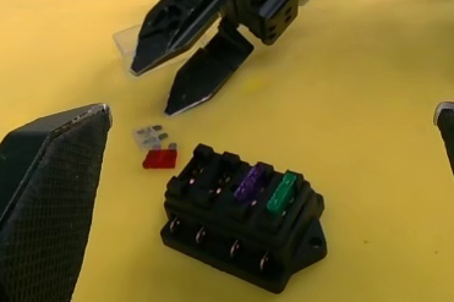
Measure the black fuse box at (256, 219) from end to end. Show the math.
Physical size ≈ 7.4 cm
Edges: (169, 183), (326, 249)
Apparent size = sqrt((326 - 169)^2 + (249 - 183)^2) = 170 px
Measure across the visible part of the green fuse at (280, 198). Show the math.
Physical size ≈ 2.0 cm
Edges: (271, 213), (295, 174)
Apparent size = sqrt((295 - 271)^2 + (213 - 174)^2) = 46 px
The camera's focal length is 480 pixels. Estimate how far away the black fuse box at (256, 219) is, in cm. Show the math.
Depth = focal length * physical size / apparent size = 480 * 7.4 / 170 = 20.9 cm
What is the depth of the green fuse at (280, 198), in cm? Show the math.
Depth = focal length * physical size / apparent size = 480 * 2.0 / 46 = 20.9 cm
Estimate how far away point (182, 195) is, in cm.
21.6
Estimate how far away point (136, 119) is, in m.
0.311
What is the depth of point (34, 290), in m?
0.067
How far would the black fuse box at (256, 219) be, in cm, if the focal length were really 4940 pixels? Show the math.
Depth = focal length * physical size / apparent size = 4940 * 7.4 / 170 = 215.0 cm
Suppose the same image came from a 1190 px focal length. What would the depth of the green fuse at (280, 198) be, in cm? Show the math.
Depth = focal length * physical size / apparent size = 1190 * 2.0 / 46 = 51.7 cm
